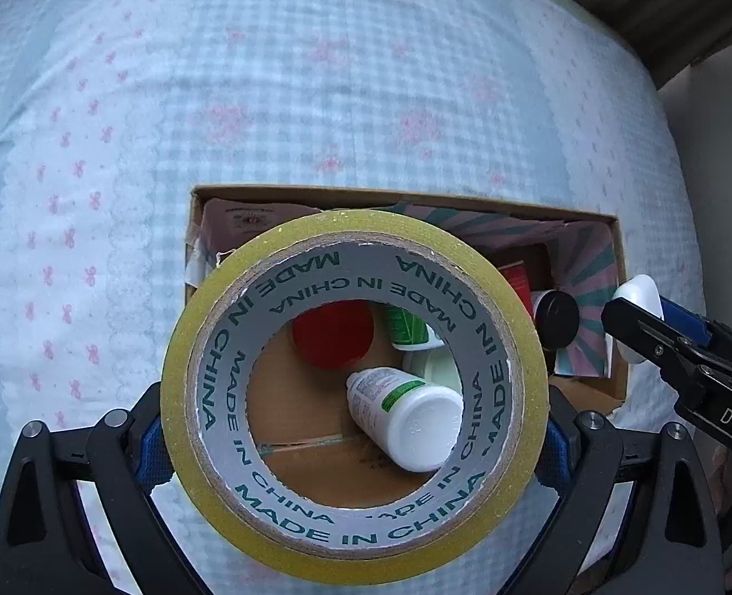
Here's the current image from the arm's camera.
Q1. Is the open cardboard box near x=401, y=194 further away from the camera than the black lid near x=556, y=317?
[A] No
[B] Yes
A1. A

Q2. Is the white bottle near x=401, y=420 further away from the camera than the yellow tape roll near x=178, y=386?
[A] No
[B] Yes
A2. B

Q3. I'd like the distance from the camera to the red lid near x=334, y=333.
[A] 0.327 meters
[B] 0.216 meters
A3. B

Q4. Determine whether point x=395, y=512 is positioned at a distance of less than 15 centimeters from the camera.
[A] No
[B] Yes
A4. B

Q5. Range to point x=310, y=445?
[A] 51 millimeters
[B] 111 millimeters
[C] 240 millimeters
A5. C

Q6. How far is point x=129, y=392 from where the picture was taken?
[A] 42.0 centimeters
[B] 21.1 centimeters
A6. B

